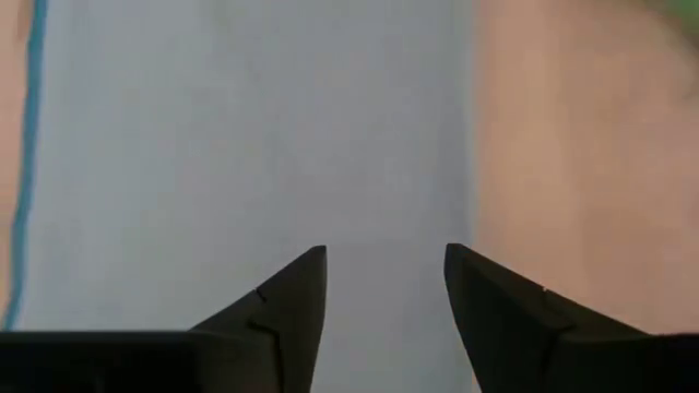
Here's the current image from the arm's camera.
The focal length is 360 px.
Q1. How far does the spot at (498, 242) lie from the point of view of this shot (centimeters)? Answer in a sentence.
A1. The camera is separated from the spot at (498, 242) by 15.0cm.

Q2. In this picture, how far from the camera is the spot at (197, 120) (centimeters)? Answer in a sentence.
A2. The range from the camera to the spot at (197, 120) is 16.3cm.

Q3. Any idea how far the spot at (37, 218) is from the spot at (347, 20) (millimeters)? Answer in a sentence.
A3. Measured in 3D, the distance from the spot at (37, 218) to the spot at (347, 20) is 171mm.

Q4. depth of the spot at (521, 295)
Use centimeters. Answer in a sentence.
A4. The spot at (521, 295) sits 7.1cm from the camera.

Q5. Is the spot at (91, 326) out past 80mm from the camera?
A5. Yes

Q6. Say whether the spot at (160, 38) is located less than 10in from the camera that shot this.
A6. Yes

